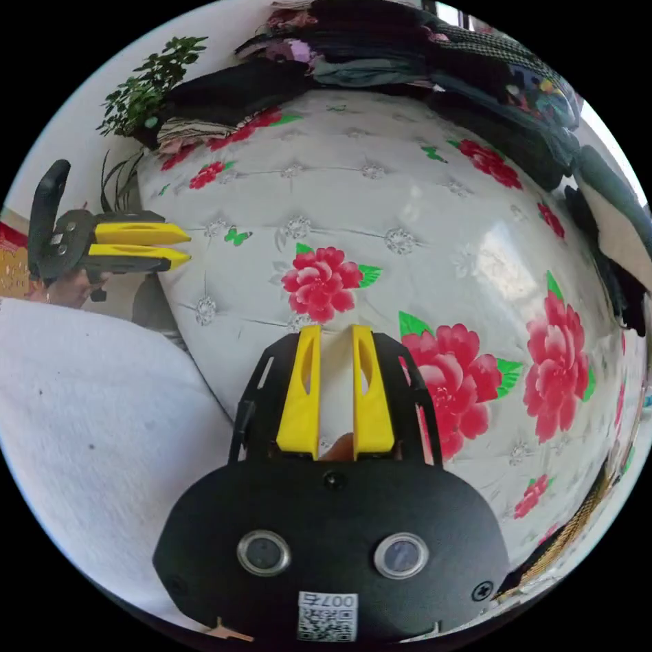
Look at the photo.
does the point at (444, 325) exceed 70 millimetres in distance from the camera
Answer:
yes
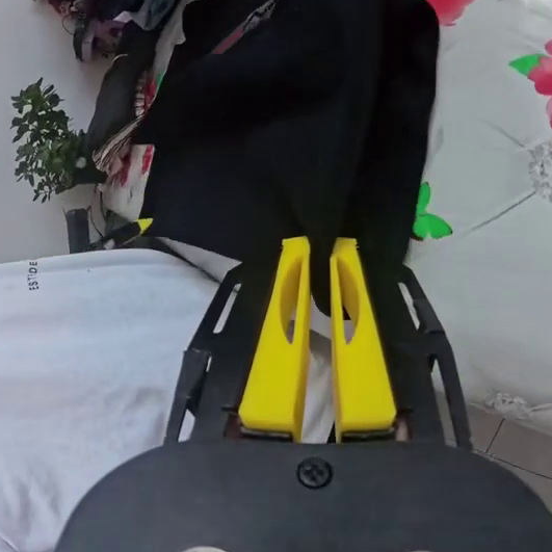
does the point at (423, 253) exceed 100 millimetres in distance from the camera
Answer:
yes
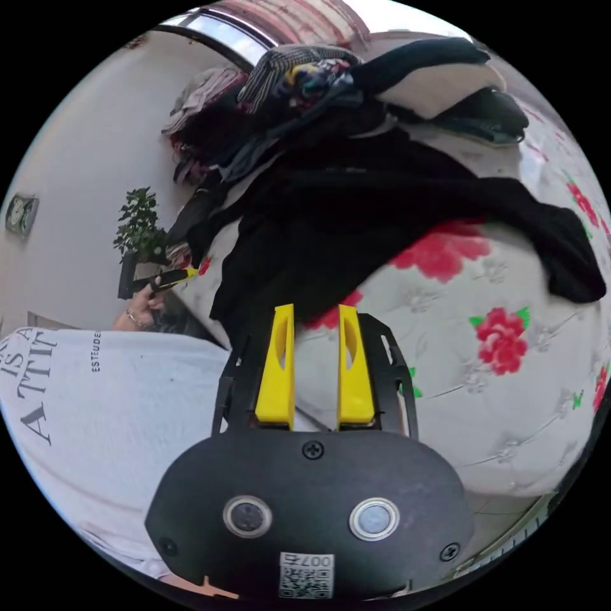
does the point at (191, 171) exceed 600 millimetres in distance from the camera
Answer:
yes
